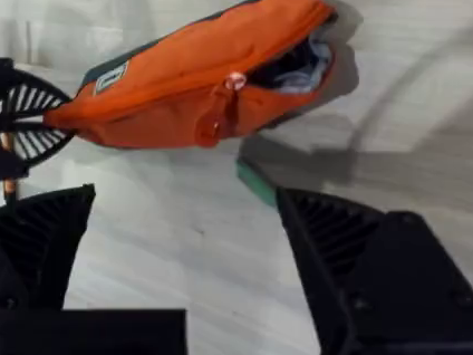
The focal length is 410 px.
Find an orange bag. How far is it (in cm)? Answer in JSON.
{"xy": [190, 92], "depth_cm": 25.2}
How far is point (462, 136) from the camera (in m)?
0.26
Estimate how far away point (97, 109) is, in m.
0.28
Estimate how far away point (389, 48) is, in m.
0.27
